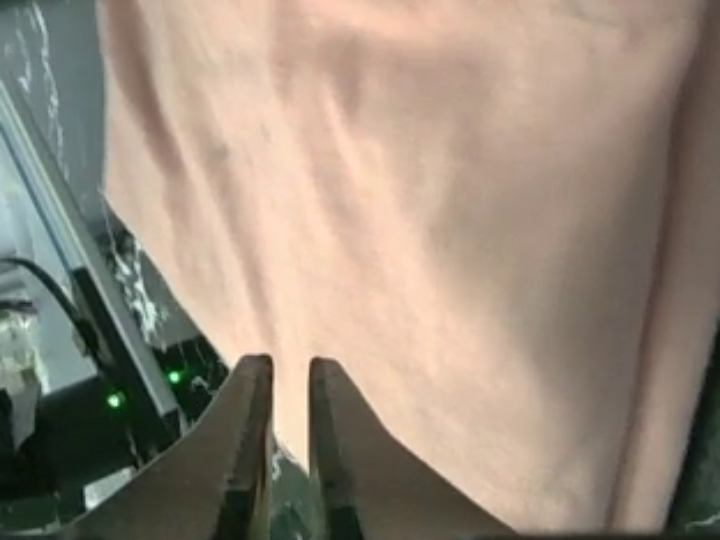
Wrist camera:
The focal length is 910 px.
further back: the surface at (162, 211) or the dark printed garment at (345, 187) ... Not in the image
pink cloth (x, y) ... (430, 102)
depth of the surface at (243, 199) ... 242 mm
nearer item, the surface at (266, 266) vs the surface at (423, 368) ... The surface at (423, 368)
